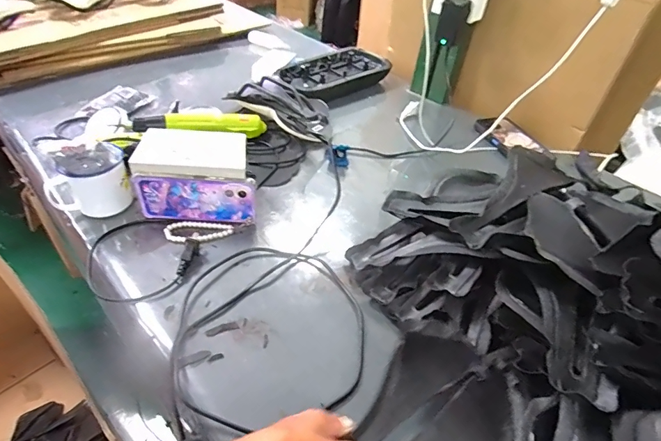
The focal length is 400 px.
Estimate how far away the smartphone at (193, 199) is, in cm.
57.4
